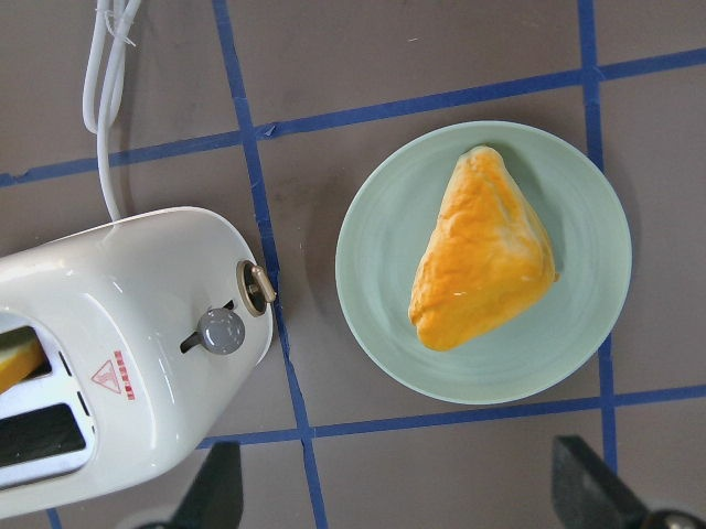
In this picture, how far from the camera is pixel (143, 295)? approximately 24.4 centimeters
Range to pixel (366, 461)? approximately 42.2 centimeters
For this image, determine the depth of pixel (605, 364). approximately 38.5 centimeters
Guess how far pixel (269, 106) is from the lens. approximately 36.3 centimeters
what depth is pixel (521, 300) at approximately 34.1 centimeters
